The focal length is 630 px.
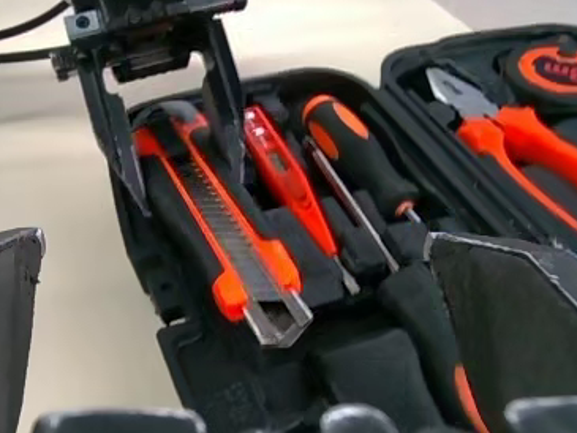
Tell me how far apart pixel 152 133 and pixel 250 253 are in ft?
0.279

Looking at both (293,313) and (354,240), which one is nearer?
(293,313)

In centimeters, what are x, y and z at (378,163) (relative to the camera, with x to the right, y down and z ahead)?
(4.1, -2.4, 29.6)

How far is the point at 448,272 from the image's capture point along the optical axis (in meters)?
0.102

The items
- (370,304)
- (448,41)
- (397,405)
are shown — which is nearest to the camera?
(397,405)

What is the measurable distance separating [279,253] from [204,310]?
1.34 inches

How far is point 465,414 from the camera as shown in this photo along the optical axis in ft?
0.684

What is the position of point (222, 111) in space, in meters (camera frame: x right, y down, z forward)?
(-0.029, -0.046, 0.270)

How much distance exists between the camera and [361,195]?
0.286 metres

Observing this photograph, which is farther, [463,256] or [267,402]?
[267,402]

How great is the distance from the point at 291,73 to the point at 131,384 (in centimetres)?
18.9

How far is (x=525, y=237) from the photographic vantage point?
0.852 feet

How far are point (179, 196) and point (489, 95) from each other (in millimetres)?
184

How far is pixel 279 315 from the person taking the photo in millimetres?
216

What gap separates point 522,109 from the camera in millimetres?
323

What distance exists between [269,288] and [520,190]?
0.128 meters

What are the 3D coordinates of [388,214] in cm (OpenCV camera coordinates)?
(4.3, -0.1, 28.1)

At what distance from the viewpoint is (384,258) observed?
0.255m

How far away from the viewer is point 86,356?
0.766ft

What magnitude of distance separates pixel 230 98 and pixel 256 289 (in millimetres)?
95

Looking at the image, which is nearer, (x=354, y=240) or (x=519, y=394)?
(x=519, y=394)

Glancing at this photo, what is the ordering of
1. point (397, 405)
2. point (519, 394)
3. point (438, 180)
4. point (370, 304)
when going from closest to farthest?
point (519, 394) < point (397, 405) < point (370, 304) < point (438, 180)

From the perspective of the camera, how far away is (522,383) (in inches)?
3.23
